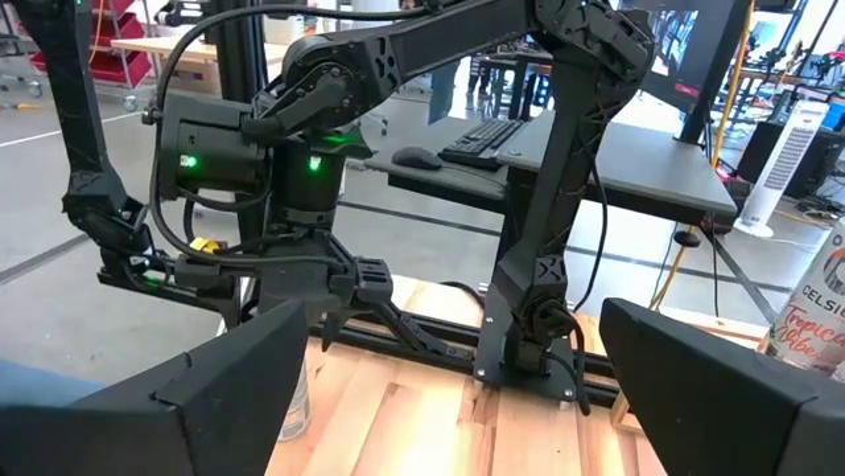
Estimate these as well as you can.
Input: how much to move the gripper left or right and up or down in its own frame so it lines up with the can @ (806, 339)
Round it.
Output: Right by 25 centimeters; down by 11 centimeters.
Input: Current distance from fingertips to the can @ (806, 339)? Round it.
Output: 31 centimeters.
